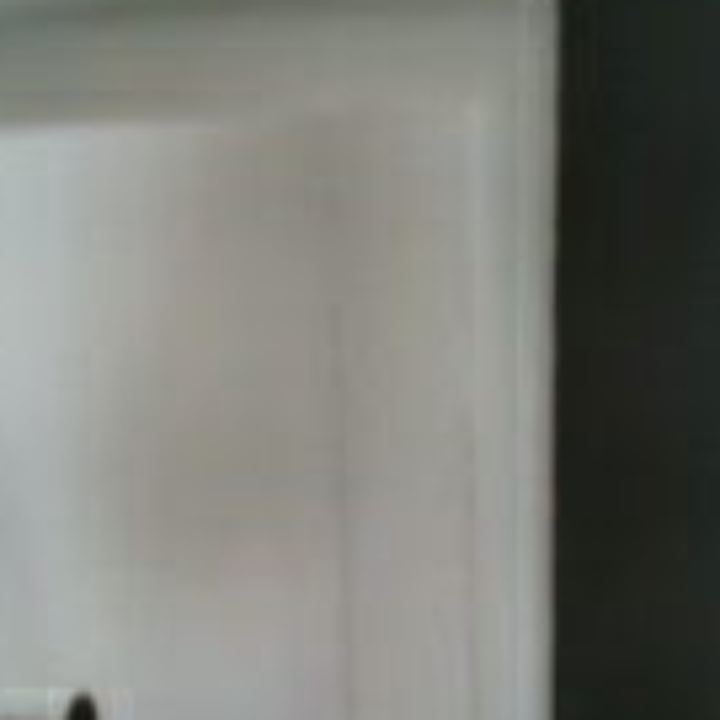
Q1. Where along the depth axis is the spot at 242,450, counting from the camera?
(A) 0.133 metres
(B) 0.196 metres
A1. B

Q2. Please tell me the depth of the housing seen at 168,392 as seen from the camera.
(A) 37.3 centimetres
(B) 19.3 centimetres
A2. B

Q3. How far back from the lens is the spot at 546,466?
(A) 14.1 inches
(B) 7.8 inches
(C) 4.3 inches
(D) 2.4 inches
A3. B

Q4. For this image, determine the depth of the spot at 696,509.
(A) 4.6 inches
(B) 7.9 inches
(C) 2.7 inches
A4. B

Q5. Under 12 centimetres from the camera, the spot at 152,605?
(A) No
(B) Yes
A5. A

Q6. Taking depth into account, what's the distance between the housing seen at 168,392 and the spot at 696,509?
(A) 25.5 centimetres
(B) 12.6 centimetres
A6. B

